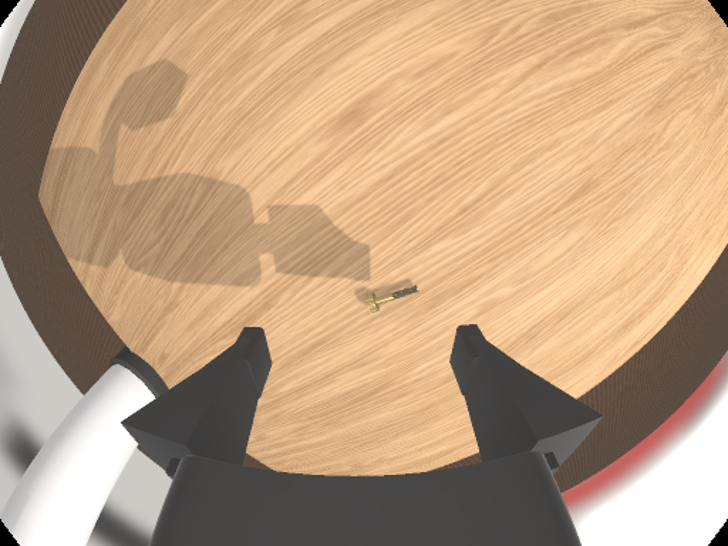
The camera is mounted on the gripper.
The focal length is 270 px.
Camera distance of the bolt at (387, 297) (inches)? Answer in JSON.
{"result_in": 6.3}

How do the spot at (514, 168) and the spot at (415, 366) compare, which is closer to the camera? Answer in JSON.
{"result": "spot at (514, 168)"}

If I'm looking through this camera, how far away is the spot at (360, 118) (inches)? Answer in JSON.
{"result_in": 5.1}

